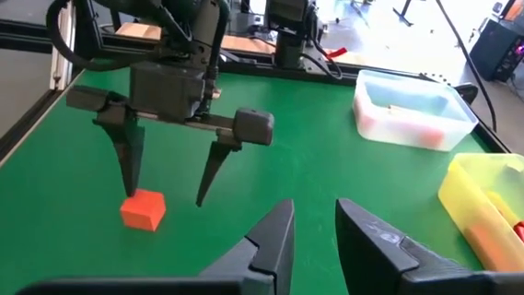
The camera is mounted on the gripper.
Please work out how wide the cube at pixel (143,209) is. 39 millimeters.
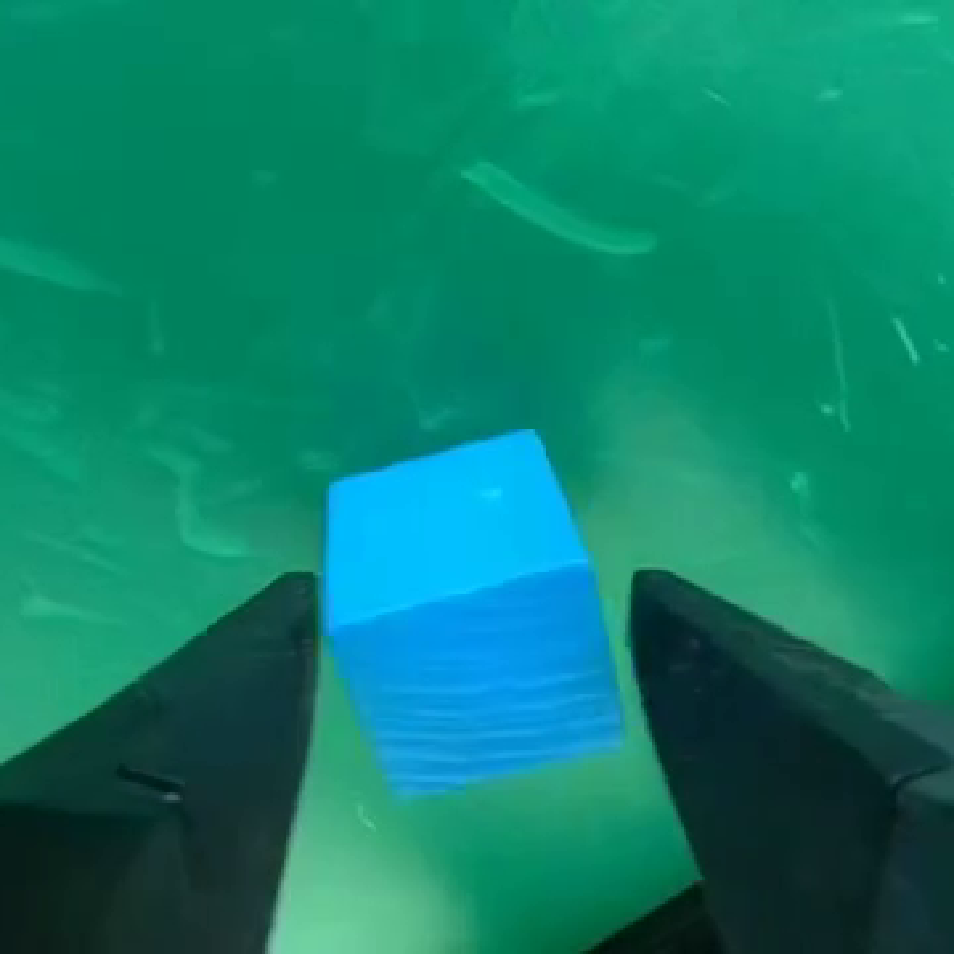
Please work out how wide the blue cube at pixel (465,610) is. 32 millimeters.
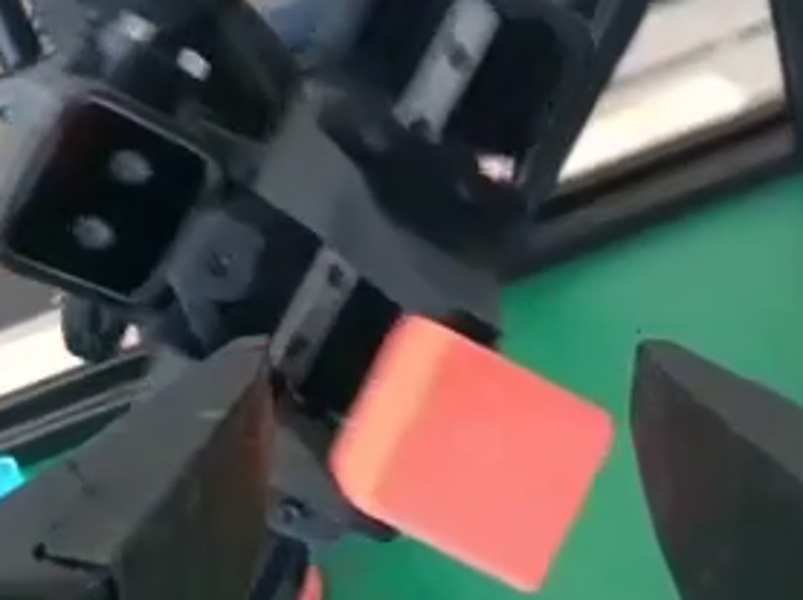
Please work out how wide the held cube at pixel (471,450) is. 37 millimeters.
